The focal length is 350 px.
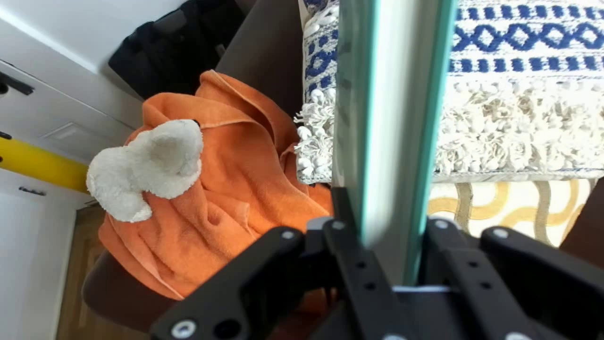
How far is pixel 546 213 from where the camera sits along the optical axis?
0.503 metres

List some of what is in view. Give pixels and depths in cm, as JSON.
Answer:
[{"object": "book", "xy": [393, 109], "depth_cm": 10.7}]

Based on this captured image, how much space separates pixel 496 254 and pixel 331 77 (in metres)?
0.330

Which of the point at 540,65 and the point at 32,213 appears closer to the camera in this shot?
the point at 540,65

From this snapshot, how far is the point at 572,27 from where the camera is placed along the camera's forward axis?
0.403 meters

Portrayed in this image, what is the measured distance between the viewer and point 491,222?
49.6 cm

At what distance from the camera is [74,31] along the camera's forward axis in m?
0.924

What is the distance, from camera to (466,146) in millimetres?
394

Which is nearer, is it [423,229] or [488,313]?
[488,313]

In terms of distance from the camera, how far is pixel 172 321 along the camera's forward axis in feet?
0.271

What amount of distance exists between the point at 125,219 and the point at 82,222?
5.594 ft

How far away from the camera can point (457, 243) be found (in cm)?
11.5

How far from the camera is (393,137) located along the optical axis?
4.36 inches

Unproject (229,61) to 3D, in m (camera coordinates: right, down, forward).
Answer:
(-0.124, -0.181, 0.572)

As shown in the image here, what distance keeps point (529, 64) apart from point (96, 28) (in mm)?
1007

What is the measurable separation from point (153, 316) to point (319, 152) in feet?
1.384

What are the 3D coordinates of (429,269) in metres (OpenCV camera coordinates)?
(0.045, 0.035, 0.125)

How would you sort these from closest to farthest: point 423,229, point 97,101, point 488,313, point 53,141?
point 488,313 → point 423,229 → point 97,101 → point 53,141
